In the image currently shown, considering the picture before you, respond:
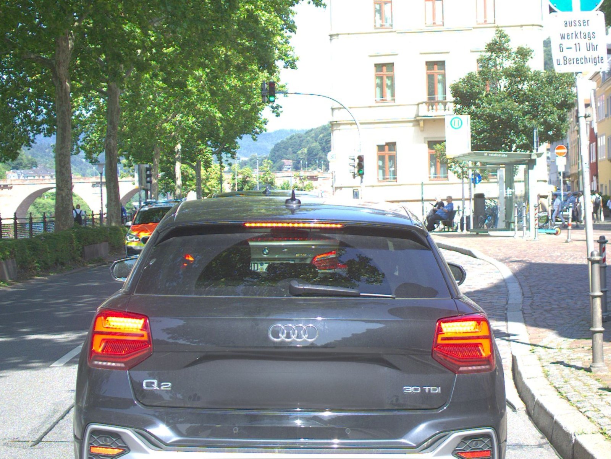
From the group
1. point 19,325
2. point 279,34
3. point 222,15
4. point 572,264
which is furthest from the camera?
point 279,34

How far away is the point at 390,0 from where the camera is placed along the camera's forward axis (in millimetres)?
68916

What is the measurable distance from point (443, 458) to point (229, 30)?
38.1m

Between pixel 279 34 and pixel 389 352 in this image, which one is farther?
pixel 279 34

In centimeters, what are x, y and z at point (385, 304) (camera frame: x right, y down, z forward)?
(31, 28, 499)

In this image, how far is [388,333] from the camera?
4.95 m

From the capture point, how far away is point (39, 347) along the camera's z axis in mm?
13609

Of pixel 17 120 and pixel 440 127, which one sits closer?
pixel 17 120

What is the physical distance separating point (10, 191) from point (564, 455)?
36.5 m

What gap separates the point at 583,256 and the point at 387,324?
68.7 ft

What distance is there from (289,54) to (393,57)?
2684cm

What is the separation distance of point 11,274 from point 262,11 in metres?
14.0

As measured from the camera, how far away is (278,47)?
43.0m

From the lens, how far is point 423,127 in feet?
225

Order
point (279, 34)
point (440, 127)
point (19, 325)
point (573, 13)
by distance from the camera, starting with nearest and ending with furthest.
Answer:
point (573, 13), point (19, 325), point (279, 34), point (440, 127)

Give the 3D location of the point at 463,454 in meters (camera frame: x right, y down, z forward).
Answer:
(0.60, 0.85, 4.98)

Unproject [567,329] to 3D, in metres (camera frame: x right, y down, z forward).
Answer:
(2.74, 1.04, 13.66)

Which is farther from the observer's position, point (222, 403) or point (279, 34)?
point (279, 34)

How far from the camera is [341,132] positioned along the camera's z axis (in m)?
68.8

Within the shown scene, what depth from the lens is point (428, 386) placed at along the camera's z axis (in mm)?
4910

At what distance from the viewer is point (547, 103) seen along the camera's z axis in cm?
4272

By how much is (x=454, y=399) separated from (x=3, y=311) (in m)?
15.3

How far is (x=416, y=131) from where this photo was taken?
225ft
